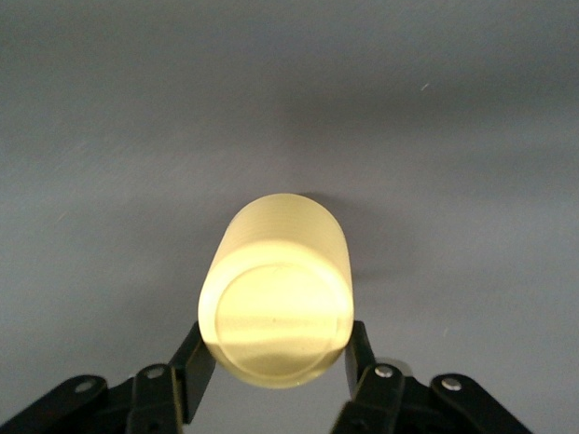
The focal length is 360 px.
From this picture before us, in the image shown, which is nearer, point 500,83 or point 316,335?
point 316,335

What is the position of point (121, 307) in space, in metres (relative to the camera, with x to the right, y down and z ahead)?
(-0.116, 0.063, 0.250)

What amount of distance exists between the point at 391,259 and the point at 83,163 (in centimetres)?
21.1

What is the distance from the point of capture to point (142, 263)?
244 millimetres

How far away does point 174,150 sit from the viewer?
0.754ft

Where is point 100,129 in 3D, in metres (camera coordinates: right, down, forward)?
(-0.119, -0.055, 0.228)

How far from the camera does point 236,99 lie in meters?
0.22

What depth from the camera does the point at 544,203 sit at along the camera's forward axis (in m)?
0.23

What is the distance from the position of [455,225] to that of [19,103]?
0.29 m

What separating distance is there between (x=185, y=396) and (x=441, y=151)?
0.20m

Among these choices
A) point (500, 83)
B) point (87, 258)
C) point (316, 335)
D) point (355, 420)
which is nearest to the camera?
point (355, 420)

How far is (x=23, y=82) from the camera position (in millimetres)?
223

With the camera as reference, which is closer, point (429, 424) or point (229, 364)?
point (429, 424)

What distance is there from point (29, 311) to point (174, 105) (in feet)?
0.58

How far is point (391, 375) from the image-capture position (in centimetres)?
11.1

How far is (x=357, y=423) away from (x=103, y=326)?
225 mm

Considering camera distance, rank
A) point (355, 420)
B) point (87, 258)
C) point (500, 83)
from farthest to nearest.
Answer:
point (87, 258), point (500, 83), point (355, 420)

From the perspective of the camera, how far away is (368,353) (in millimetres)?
129

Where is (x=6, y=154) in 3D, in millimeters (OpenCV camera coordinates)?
(-181, -40, 231)

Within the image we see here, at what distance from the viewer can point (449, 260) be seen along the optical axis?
0.24 meters

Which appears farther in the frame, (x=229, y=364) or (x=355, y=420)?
(x=229, y=364)

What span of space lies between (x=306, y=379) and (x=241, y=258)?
0.06 meters

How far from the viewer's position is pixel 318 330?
13.4cm
